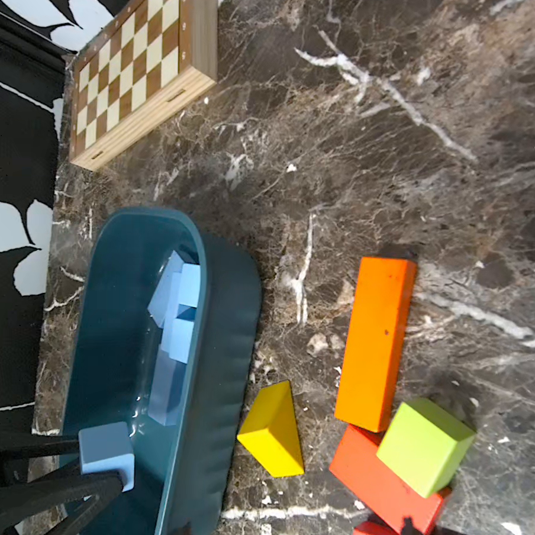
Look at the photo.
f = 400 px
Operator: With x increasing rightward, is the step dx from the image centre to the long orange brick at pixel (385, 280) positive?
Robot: yes
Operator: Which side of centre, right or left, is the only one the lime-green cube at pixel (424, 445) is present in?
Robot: right
